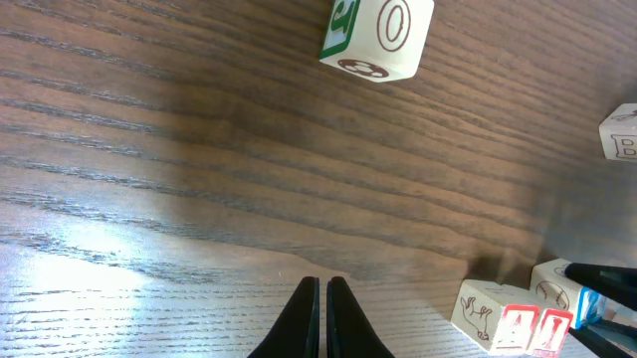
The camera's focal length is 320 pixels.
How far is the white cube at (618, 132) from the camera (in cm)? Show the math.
True size ≈ 3.5 cm
Edges: (618, 108), (618, 159)
Apparent size = 159 − 108 = 51 px
Depth = focal length × true size / apparent size = 320 × 3.5 / 51 = 22.0 cm
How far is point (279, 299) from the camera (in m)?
0.15
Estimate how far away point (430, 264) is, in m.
0.18
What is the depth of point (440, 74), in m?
0.17
